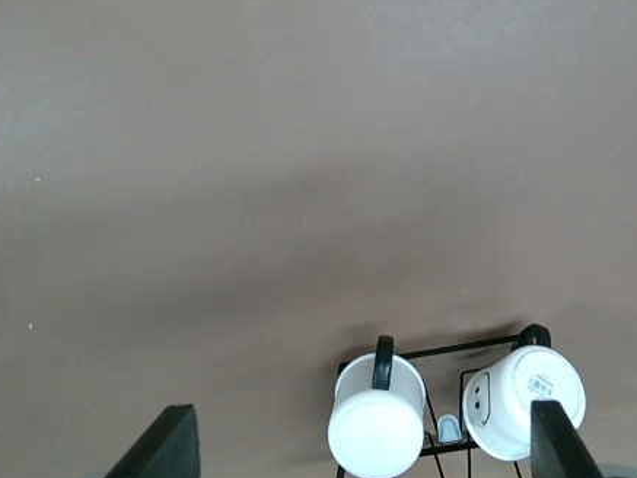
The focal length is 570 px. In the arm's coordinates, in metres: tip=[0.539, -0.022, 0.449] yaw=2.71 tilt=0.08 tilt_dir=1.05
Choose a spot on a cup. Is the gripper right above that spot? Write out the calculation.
Cup: pixel (375, 426)
Spot straight below the gripper: (391, 180)
Gap right in the picture ~ -0.015 m
Gap up in the picture ~ -0.199 m
Picture right, in the arm's axes = (cos(yaw), sin(yaw)) = (cos(2.71), sin(2.71)) = (-0.908, 0.418)
Picture up, in the arm's axes = (-sin(yaw), cos(yaw)) = (-0.418, -0.908)
Move = gap right * picture right + gap up * picture up = -0.015 * (-0.908, 0.418) + (-0.199) * (-0.418, -0.908) = (0.097, 0.174) m
New position = tip + move = (0.539, -0.022) + (0.097, 0.174) = (0.636, 0.152) m
Length of the move = sqrt(0.097**2 + 0.174**2) = 0.199 m
Lined up (within 0.02 m)? 0.199 >= 0.02, so no
